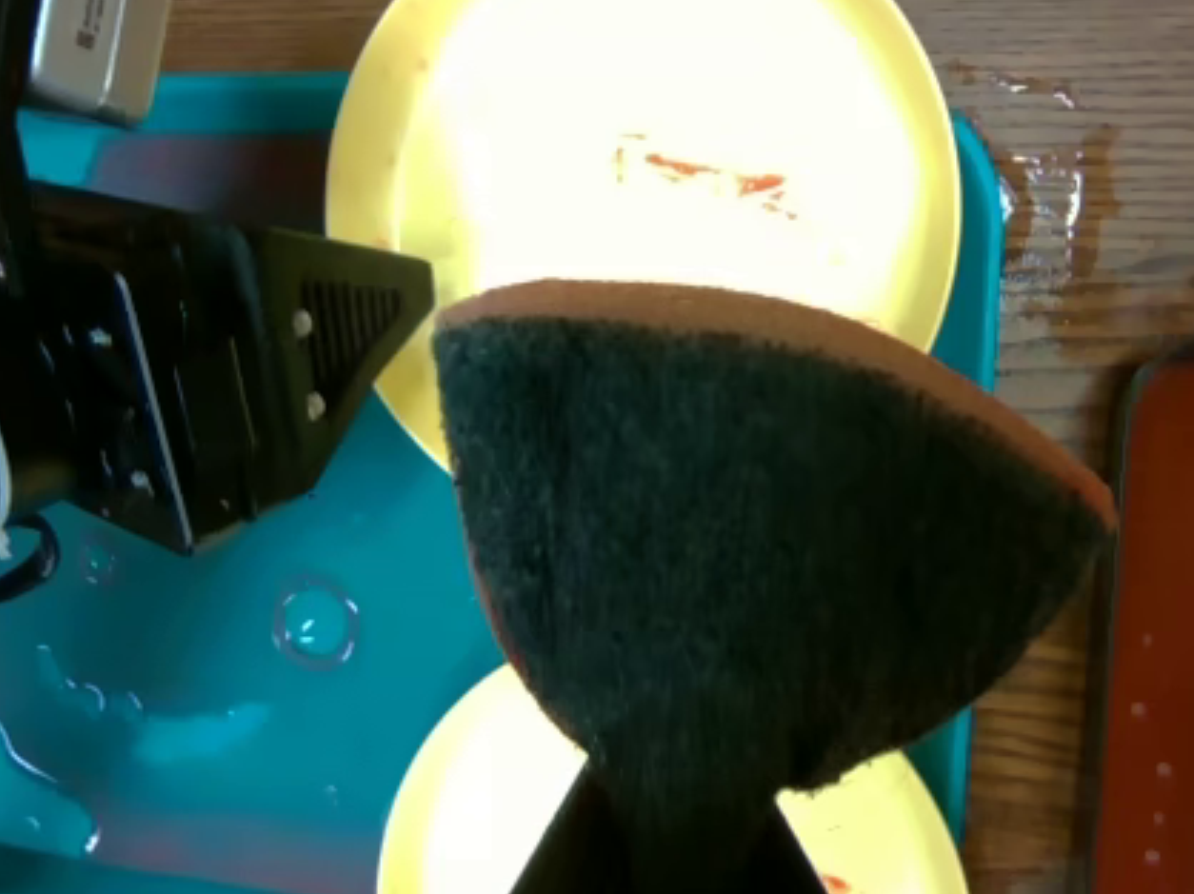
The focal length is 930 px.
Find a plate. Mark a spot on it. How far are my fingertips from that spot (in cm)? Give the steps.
Where the fingertips would meet: at (663, 796), depth ~ 9.5 cm
Plate: at (638, 112), depth ~ 27.6 cm
Ahead = object depth - fingertip depth = 27.6 - 9.5 = 18.1 cm
Right of the fingertips ~ -0.8 cm
Down from the fingertips ~ -13.7 cm
Distance = sqrt(ahead**2 + right**2 + down**2) = sqrt(18.1**2 + (-0.8)**2 + (-13.7)**2) = 22.7 cm
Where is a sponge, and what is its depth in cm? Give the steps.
Position in the image: (784, 535)
Edges: (495, 632), (1055, 609)
Apparent span = sqrt((1055 - 495)**2 + (632 - 609)**2) = 560 px
Physical span ~ 4.6 cm
Distance from the camera = focal length * physical span / apparent span = 930 * 4.6 / 560 = 7.6 cm
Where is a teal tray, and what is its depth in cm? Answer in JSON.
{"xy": [132, 758], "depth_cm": 34.8}
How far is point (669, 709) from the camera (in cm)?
7.4
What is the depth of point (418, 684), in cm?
32.2
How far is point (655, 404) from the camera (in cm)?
7.1
